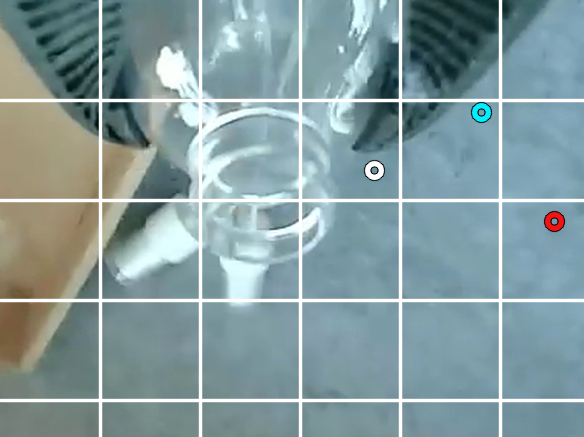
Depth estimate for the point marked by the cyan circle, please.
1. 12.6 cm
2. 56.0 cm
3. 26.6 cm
3
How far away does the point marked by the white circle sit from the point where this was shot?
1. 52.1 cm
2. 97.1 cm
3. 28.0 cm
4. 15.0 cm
3
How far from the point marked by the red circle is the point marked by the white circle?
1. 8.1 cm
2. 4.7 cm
1
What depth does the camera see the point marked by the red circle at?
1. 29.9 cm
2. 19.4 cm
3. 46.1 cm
1
